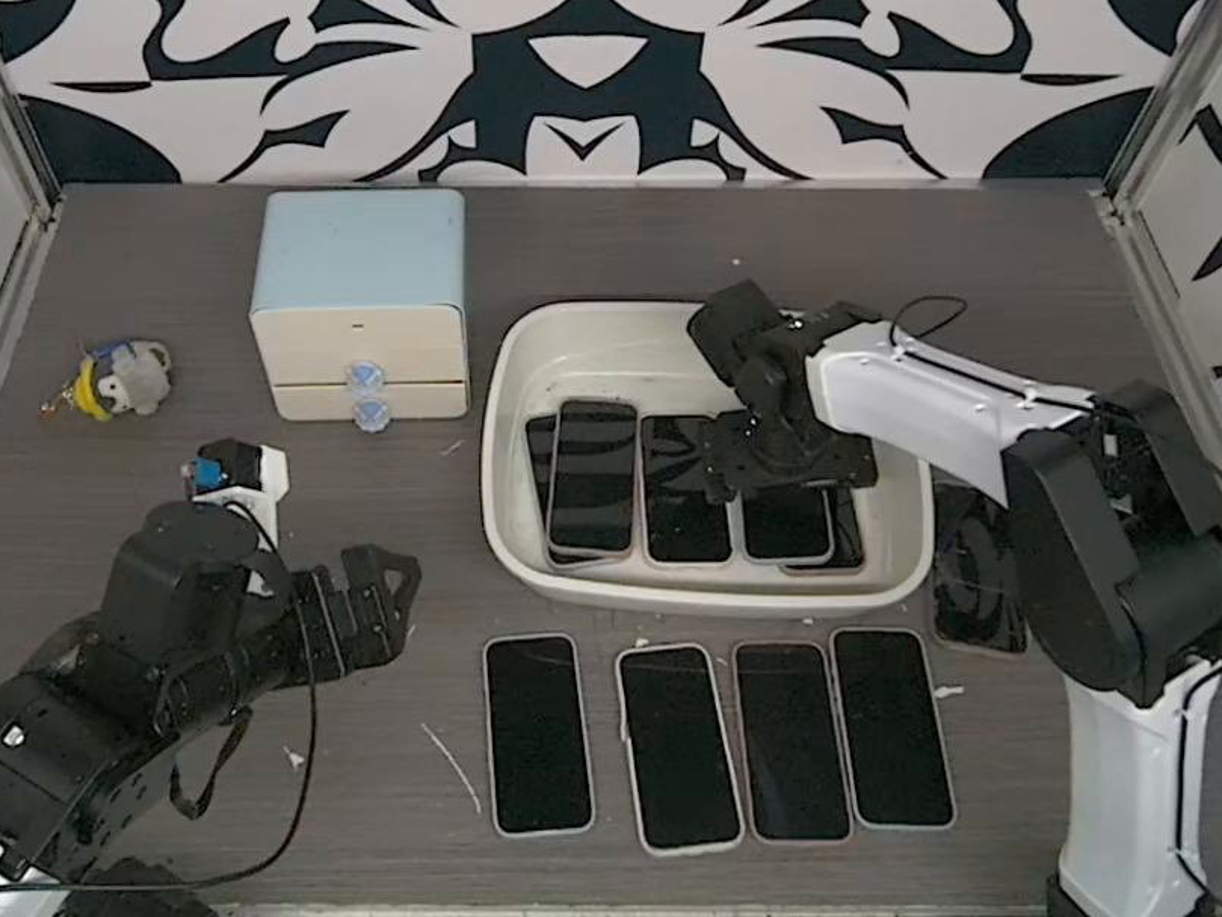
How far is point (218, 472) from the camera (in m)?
0.660
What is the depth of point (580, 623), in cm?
91.7
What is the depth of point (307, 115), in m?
1.190
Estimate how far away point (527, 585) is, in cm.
87.2
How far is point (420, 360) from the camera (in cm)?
97.5
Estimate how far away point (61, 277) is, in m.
1.187
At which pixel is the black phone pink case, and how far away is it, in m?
(533, 682), 0.885 m
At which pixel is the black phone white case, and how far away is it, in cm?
(784, 691), 90.4 cm
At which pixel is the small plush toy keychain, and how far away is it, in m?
(127, 379), 1.017 m
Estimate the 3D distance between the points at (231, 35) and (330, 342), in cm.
36.3
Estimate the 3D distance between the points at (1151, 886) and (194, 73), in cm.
102.7
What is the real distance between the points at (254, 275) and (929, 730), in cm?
63.4
